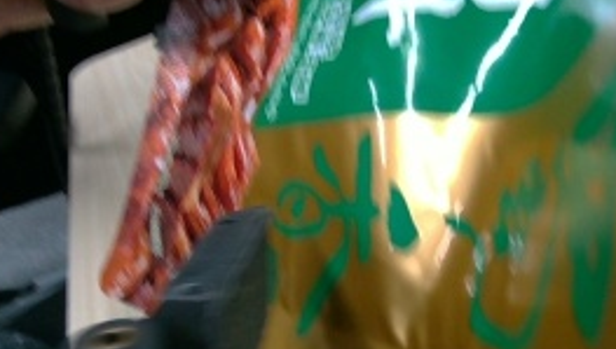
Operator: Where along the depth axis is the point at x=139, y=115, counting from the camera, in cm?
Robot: 36.5 cm
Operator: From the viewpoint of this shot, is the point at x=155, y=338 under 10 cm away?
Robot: Yes
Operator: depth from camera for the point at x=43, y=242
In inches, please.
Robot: 59.0 in
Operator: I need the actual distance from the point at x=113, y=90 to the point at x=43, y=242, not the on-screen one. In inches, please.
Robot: 50.0 in
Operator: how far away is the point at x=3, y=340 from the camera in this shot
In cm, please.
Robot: 28.9 cm
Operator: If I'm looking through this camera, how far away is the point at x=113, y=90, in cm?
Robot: 41.1 cm
